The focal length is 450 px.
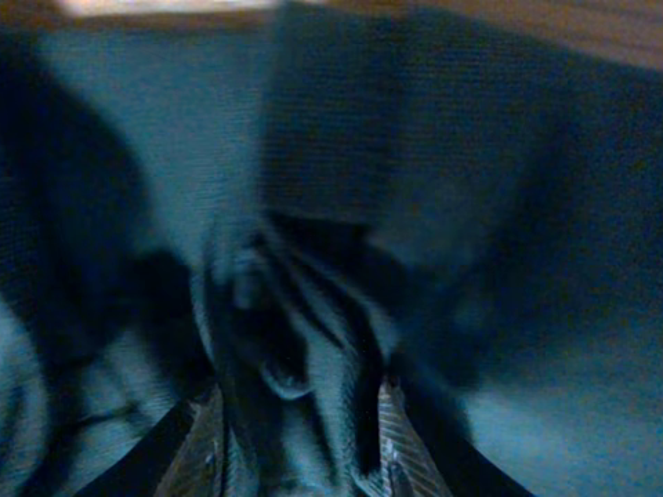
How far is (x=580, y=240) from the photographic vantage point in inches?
4.34

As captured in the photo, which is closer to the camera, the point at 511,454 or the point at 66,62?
the point at 66,62

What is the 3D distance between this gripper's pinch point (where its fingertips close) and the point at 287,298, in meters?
0.03

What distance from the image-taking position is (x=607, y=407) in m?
0.12

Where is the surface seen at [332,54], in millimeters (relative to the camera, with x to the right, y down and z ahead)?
(0, -42, 96)

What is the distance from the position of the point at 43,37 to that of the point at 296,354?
0.09 m

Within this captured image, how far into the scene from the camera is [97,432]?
0.355ft

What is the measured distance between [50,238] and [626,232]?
0.14m

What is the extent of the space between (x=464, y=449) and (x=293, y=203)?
2.41 inches

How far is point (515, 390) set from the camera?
11.8 cm

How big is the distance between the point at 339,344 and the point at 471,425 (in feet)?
0.15

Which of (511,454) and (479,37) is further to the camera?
(511,454)

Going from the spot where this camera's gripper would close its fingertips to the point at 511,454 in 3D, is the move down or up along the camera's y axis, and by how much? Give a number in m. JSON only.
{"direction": "down", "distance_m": 0.022}

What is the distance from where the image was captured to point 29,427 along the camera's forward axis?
0.10 m

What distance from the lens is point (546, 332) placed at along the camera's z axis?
0.11 metres

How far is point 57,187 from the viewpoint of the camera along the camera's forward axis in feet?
0.34

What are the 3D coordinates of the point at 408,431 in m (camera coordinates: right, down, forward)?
(0.012, 0.029, 0.072)

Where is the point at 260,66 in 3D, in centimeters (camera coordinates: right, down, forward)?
(-1.6, -4.0, 9.6)

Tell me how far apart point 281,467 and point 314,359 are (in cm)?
3.1

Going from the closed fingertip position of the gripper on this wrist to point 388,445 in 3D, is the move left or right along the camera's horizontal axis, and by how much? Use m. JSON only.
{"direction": "right", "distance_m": 0.018}

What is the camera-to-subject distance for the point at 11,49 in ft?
0.30

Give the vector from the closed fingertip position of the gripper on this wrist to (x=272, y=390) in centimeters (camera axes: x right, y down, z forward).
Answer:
(-0.7, 0.0, 1.5)

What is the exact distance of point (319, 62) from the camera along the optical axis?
0.10m

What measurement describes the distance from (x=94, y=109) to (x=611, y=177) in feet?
0.40
